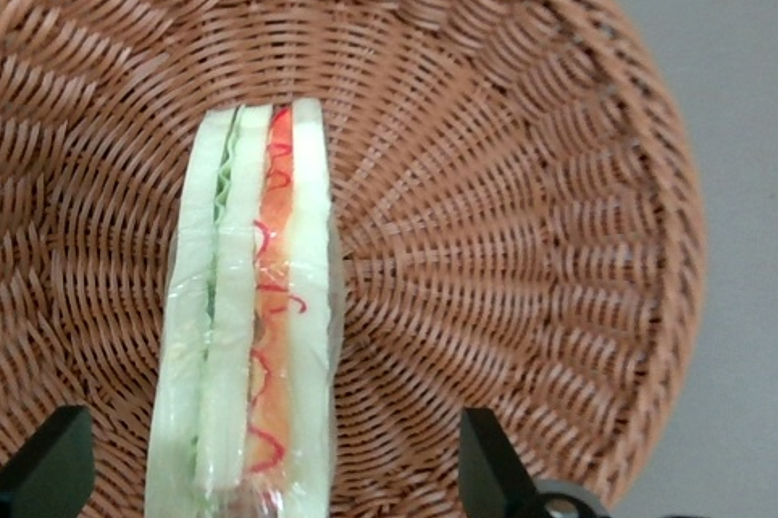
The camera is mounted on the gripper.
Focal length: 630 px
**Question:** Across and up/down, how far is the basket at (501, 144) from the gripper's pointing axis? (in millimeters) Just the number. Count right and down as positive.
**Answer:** 85, -65

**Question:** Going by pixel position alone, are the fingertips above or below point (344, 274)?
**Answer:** below

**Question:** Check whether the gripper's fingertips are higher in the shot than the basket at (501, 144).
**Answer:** no

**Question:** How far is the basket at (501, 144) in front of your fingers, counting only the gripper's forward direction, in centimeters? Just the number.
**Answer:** 10.8

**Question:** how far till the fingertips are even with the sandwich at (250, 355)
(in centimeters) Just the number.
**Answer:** 1.5

